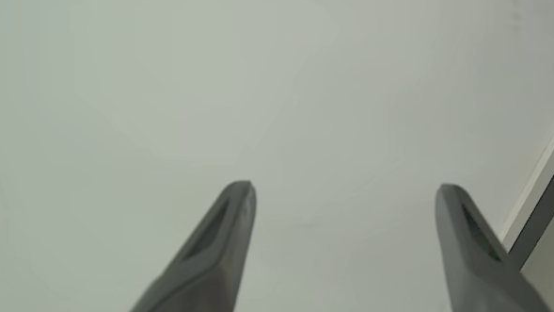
> Estimate depth: the point at (227, 135).
A. 116.0cm
B. 61.9cm
B
> Estimate the distance from the camera to the point at (76, 282).
A. 284.6cm
B. 74.8cm
C. 145.9cm
D. 38.3cm
B
> From where this photo was taken, how far away is the point at (40, 227)?
A. 40.9cm
B. 69.8cm
B
> Please tell me the depth of the point at (333, 89) as seen from the camera.
A. 58.4cm
B. 105.3cm
C. 32.3cm
A
> State how much farther from the camera the point at (217, 134) is than the point at (339, 12).
A. 5.4cm
B. 8.2cm
C. 3.5cm
B
> What's the distance to the point at (25, 303) from the camera position?
A. 77.1cm
B. 50.5cm
A
> Measure the point at (333, 89) to the point at (25, 303), straight line.
A. 247.0cm
B. 95.1cm
C. 59.0cm
D. 153.3cm
C
> Estimate the real-world distance between the point at (76, 282) and the point at (339, 12).
A. 119.2cm
B. 56.2cm
B
